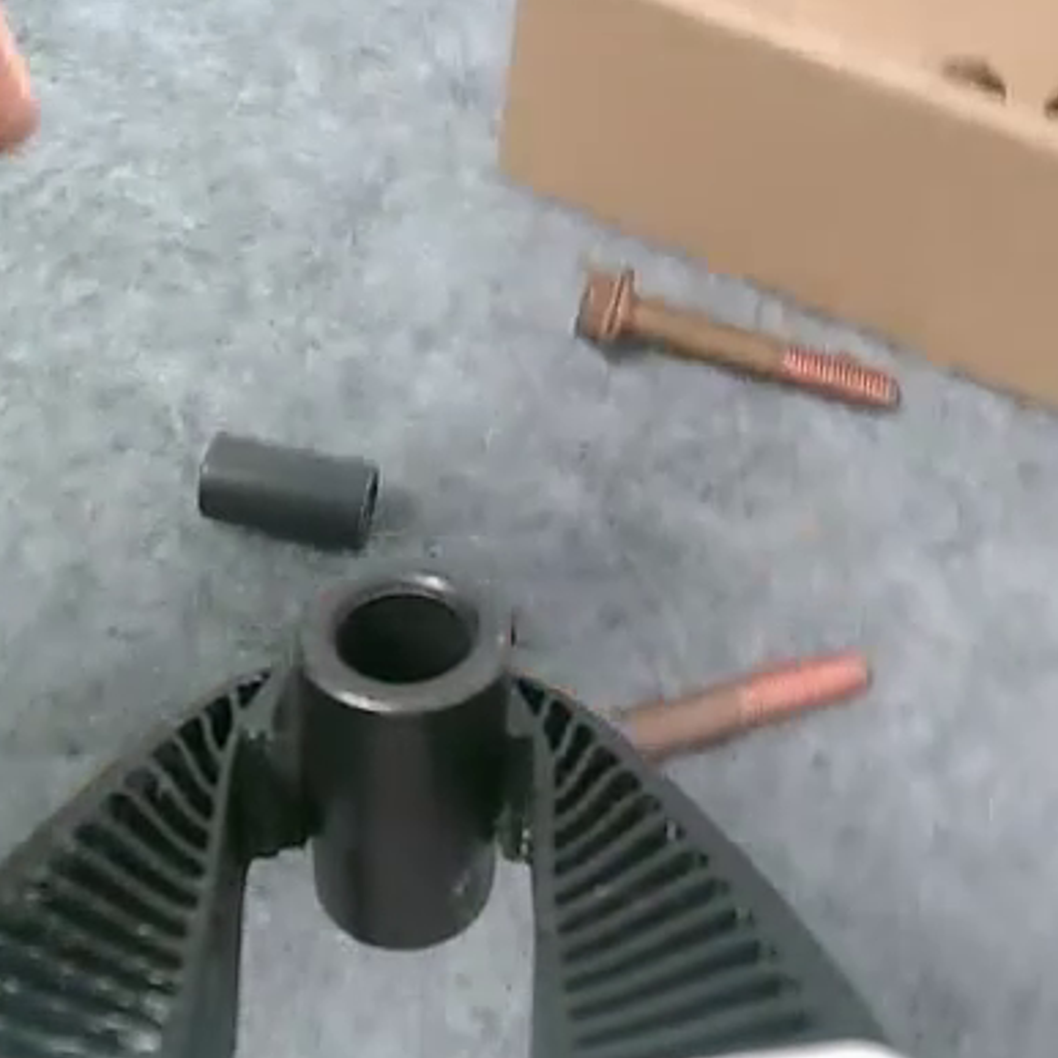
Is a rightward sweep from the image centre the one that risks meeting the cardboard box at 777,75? yes
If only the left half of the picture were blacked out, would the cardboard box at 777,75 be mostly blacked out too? no
